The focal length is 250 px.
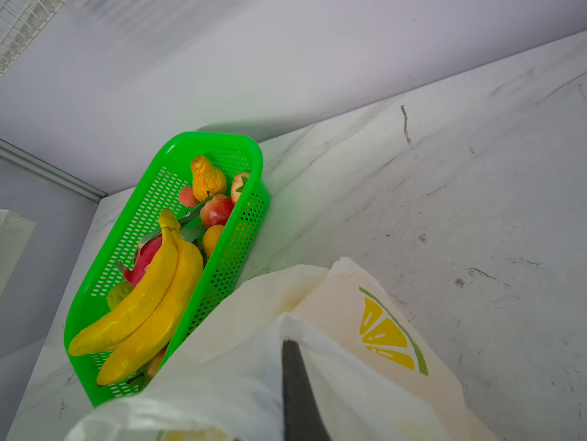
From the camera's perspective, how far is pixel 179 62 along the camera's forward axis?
0.372 meters

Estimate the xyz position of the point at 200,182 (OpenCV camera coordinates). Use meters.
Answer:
(-0.164, -0.063, 0.422)

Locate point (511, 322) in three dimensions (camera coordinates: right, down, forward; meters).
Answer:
(0.200, 0.087, 0.242)

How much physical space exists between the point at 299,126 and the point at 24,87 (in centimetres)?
51.3

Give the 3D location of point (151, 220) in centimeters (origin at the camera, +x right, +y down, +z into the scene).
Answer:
(-27.7, -0.1, 46.3)

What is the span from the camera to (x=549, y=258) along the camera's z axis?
0.248 metres

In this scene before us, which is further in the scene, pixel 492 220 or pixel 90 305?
pixel 90 305

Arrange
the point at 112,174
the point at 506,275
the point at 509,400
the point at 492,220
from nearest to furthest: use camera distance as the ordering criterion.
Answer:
the point at 509,400 → the point at 506,275 → the point at 492,220 → the point at 112,174

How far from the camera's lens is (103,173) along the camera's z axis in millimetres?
641

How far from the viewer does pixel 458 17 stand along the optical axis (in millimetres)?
317

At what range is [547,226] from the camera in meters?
0.257

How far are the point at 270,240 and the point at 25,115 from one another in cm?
57.8

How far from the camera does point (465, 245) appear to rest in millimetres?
279

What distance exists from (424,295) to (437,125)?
0.695 feet

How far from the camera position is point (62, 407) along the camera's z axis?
0.450 m

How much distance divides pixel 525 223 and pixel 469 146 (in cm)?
10.4

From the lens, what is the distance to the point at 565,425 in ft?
0.682

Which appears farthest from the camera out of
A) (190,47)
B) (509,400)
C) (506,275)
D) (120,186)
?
(120,186)

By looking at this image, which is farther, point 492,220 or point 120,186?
point 120,186

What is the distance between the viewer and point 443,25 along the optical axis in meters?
0.325

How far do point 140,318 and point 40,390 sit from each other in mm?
463

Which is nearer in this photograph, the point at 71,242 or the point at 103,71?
the point at 103,71

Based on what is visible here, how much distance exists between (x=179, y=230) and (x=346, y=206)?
251 mm
